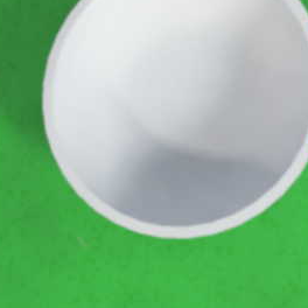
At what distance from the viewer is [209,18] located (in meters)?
0.202

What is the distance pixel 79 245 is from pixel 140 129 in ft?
0.137

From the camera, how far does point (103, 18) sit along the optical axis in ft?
0.663

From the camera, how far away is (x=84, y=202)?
214 mm

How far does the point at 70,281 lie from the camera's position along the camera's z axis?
0.699ft

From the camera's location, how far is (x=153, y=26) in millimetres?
207

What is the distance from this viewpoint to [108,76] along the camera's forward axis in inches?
8.22

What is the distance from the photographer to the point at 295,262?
0.193 metres

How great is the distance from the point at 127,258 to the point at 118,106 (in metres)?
0.047

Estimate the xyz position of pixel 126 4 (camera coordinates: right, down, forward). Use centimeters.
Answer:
(-0.8, -4.6, 20.2)

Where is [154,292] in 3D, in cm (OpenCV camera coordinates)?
(0.0, 4.2, 20.5)

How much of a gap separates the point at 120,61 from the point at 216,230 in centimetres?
6.4

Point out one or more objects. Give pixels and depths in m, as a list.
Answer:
- bowl [185, 92]: 0.204 m

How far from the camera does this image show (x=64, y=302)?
0.699 ft
